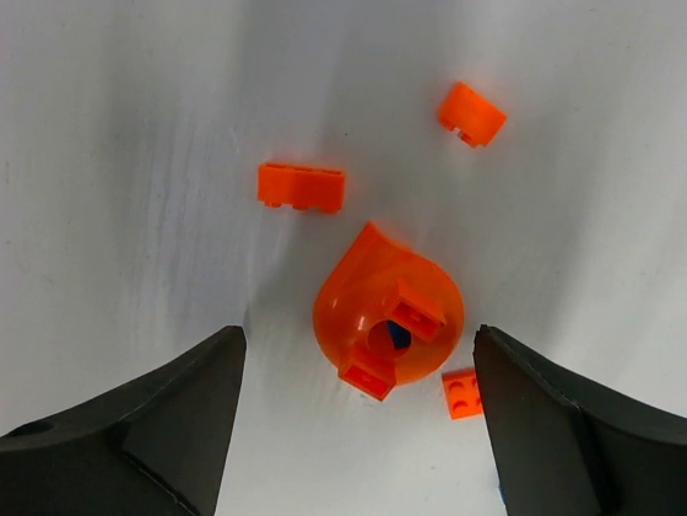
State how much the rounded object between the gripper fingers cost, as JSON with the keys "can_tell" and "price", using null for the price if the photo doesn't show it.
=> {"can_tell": false, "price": null}
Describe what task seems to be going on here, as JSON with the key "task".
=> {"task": "The gripper seems to be positioned around a rounded orange object with small bricks in or on it, possibly to pick it up or to gather the loose bricks into it."}
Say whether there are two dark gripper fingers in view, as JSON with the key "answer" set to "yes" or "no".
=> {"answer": "yes"}
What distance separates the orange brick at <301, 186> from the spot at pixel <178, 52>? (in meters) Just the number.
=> 0.047
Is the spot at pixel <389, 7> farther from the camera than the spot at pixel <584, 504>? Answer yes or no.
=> Yes
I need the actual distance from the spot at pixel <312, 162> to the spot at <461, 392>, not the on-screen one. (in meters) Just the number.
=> 0.088
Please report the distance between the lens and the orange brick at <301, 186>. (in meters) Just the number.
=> 0.135
